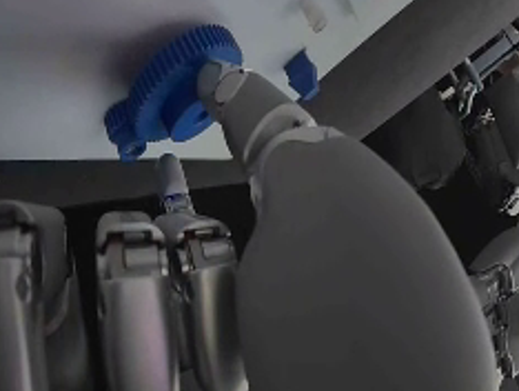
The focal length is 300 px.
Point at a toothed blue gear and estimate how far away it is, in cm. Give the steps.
Position in the image: (163, 101)
Endpoints: (123, 159), (230, 31)
Size in pixels = √((230 - 123)² + (159 - 31)²) = 167 px
Real size ≈ 7.5 cm
Distance = focal length · real size / size in pixels = 300 · 7.5 / 167 = 13.5 cm
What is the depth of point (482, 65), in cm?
110.2
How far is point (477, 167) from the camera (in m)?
2.115
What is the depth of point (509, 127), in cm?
117.0
